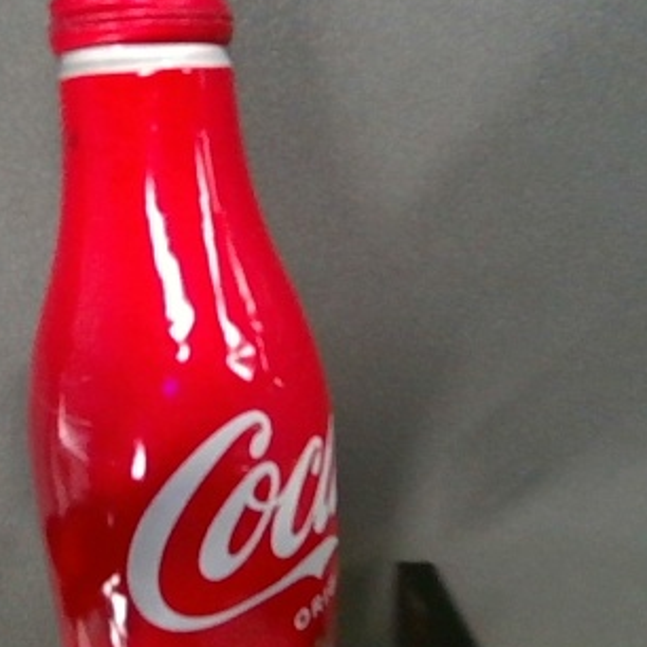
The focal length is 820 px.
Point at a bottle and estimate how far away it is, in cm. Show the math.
Position in the image: (178, 387)
Endpoints: (32, 374), (315, 354)
Apparent span = √((315 − 32)² + (374 − 354)²) = 284 px
Physical span ≈ 4.2 cm
Depth = focal length × physical span / apparent span = 820 × 4.2 / 284 = 12.1 cm
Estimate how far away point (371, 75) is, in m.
0.152
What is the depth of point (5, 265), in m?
0.159
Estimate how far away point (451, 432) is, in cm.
16.8
